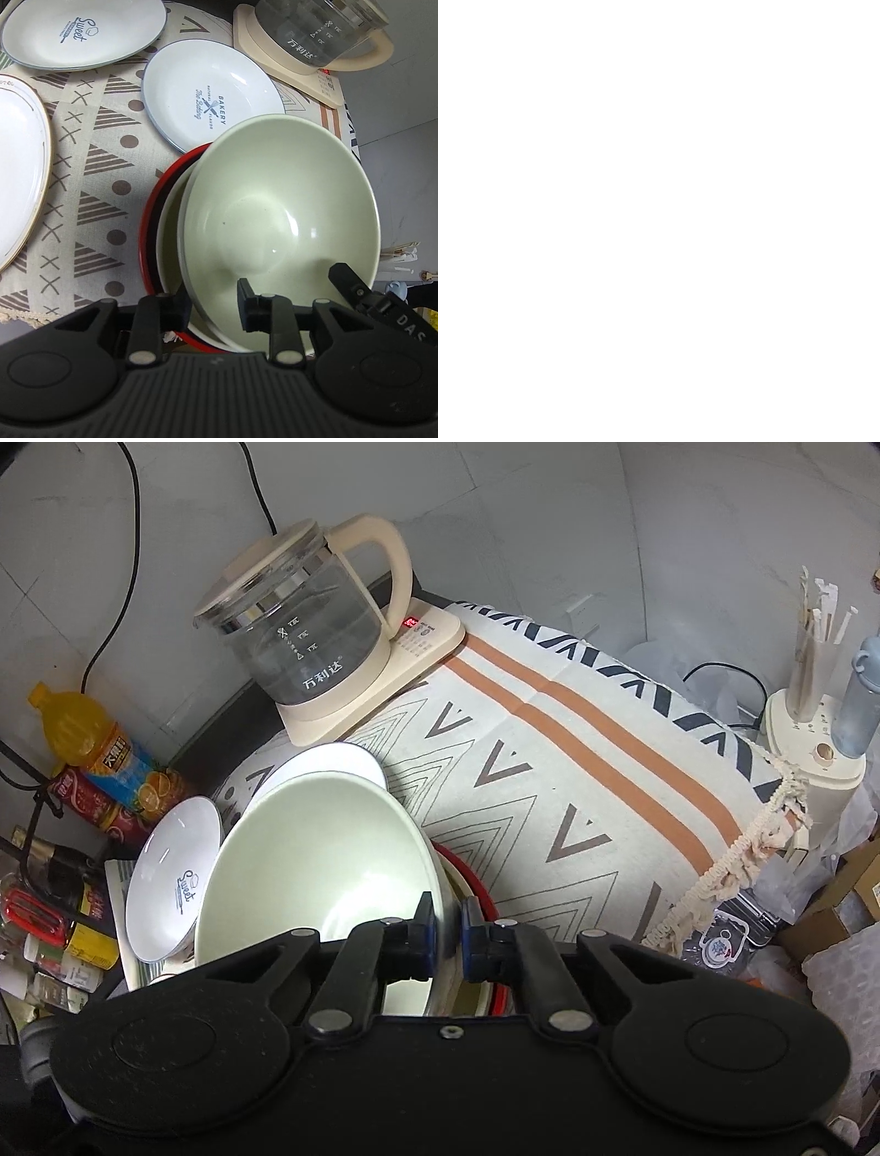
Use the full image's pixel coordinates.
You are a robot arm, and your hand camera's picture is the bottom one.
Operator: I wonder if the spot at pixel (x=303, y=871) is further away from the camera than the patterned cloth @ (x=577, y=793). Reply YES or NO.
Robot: NO.
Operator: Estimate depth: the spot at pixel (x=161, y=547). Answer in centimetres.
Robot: 31.6 cm.
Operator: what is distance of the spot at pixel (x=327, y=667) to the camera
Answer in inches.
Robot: 14.1 in.
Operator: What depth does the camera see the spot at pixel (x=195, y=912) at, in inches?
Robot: 14.3 in.
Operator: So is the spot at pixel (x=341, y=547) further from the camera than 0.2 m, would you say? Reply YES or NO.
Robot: YES.
